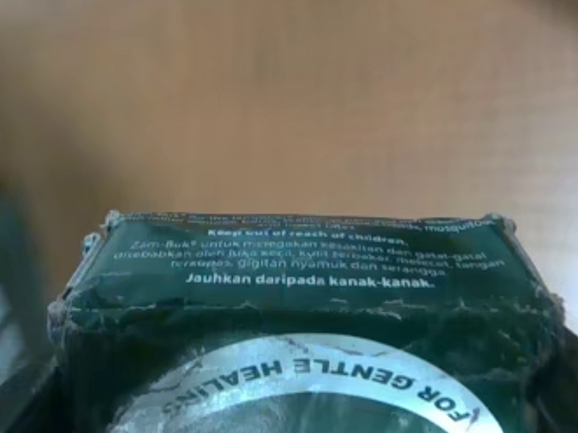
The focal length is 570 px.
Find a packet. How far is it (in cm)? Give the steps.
Pixel: (274, 339)
Edges: (51, 337), (562, 339)
Span in the image = √((562 − 51)² + (339 − 337)²) = 511 px
True span ≈ 6.3 cm
Depth = focal length × true span ÷ span in the image = 570 × 6.3 ÷ 511 = 7.0 cm
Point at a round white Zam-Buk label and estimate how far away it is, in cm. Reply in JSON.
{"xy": [305, 362], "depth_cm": 6.6}
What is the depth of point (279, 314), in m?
0.07
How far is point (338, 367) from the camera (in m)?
0.07
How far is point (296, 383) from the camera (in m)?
0.07
